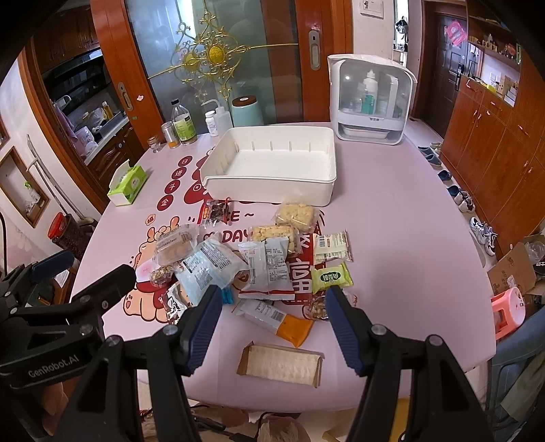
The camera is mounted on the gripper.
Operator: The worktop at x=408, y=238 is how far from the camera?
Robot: Measured from the camera, the worktop at x=408, y=238 is 39.6cm away.
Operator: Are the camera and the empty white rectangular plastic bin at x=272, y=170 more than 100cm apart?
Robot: No.
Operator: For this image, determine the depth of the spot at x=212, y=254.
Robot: The depth at the spot at x=212, y=254 is 37.4cm.
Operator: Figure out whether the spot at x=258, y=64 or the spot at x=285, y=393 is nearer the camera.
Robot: In the depth comparison of the spot at x=285, y=393 and the spot at x=258, y=64, the closer one is the spot at x=285, y=393.
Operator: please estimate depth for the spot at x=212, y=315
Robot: The distance from the camera to the spot at x=212, y=315 is 10.1cm.
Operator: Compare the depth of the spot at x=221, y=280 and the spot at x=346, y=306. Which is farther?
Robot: Seen from the camera, of the spot at x=221, y=280 and the spot at x=346, y=306 the further one is the spot at x=221, y=280.
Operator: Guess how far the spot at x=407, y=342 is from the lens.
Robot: Along the camera's viewing axis, the spot at x=407, y=342 is 6.9cm out.
